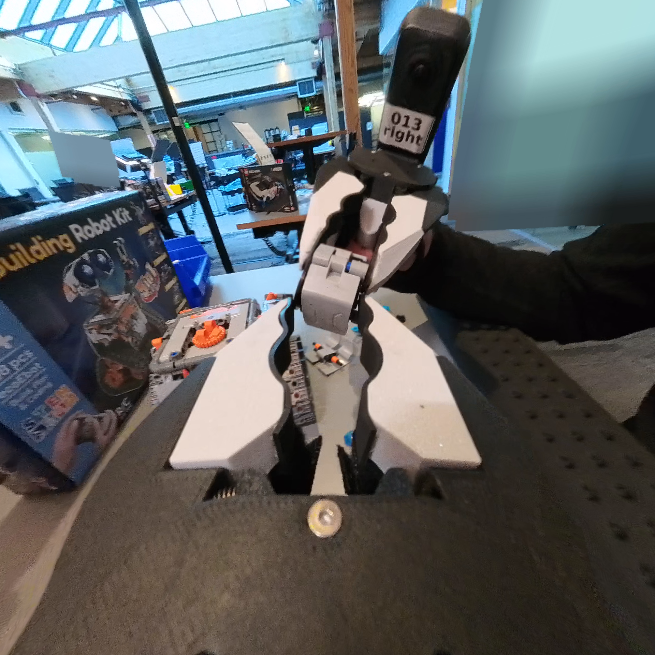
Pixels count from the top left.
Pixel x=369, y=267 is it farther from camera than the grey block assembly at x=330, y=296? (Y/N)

Y

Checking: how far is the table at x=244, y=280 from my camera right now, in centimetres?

About 64.5 cm

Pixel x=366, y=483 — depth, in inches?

About 8.9 in

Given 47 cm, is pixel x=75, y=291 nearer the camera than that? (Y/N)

Y

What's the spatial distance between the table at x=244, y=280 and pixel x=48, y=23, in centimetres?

About 678.2 cm

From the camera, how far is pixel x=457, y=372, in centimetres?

About 8.6 cm

